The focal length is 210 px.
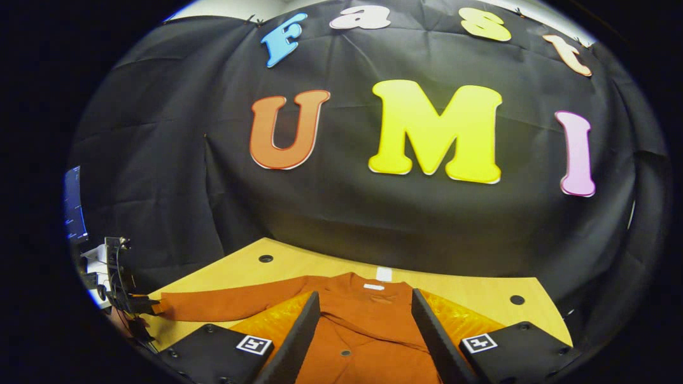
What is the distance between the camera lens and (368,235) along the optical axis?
0.594m

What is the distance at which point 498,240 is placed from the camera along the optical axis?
1.441 ft

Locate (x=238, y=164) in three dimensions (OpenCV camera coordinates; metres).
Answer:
(-0.394, -0.120, 0.700)

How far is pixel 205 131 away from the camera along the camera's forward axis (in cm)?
69.9

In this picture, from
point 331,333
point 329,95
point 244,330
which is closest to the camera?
point 244,330

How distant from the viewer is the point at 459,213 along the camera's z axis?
471mm

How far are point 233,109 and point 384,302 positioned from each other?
2.999 ft

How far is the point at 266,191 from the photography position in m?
0.677

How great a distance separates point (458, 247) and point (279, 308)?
546 mm

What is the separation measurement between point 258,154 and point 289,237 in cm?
35.8

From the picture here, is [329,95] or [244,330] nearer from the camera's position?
[244,330]

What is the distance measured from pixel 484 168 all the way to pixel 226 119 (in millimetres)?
918

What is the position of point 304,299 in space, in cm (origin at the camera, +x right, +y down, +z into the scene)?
(-3.0, 8.9, 12.9)

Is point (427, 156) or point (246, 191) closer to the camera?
point (427, 156)

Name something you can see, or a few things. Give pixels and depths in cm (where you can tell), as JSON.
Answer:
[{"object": "wooden table", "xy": [467, 287], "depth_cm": 45.6}, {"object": "rust-orange button-front garment", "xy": [372, 363]}, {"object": "small white tag", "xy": [384, 274], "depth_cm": 57.6}]

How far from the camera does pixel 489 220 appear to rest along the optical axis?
440mm

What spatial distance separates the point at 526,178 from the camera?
379mm

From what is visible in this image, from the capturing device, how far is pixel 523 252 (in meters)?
0.408
